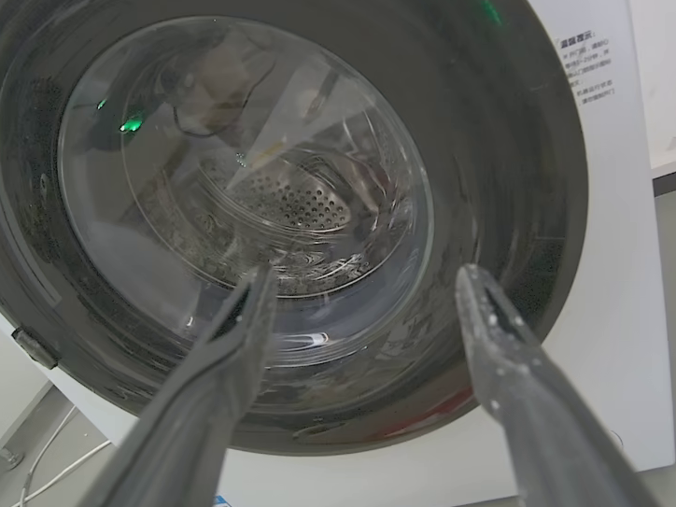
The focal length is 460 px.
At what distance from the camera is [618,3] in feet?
0.828

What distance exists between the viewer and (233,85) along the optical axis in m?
0.350

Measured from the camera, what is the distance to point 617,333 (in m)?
0.390

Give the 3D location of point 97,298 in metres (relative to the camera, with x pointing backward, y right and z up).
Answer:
(-0.427, -0.221, -0.041)

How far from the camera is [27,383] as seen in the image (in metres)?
1.245

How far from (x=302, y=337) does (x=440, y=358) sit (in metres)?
0.141

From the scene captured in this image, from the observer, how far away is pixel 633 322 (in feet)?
1.251

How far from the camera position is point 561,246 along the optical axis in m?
0.300

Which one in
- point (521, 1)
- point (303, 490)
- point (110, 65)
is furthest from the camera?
point (303, 490)

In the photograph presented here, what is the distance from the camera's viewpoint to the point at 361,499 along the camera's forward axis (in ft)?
1.896

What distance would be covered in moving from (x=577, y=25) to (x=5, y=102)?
387 mm

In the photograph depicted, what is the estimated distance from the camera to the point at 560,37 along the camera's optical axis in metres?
0.268

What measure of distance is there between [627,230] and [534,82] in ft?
0.506

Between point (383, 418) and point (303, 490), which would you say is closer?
point (383, 418)

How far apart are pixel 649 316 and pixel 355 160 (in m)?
0.284

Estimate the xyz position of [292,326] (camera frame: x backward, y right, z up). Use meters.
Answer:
(-0.456, -0.045, -0.072)

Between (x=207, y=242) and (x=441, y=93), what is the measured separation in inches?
10.42

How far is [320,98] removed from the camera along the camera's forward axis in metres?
0.348

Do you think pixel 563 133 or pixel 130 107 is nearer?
pixel 563 133

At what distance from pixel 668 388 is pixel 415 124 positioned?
0.370 m

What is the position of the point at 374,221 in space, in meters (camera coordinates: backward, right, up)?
(-0.400, 0.032, 0.028)

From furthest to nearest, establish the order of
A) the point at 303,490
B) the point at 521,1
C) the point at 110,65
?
the point at 303,490
the point at 110,65
the point at 521,1
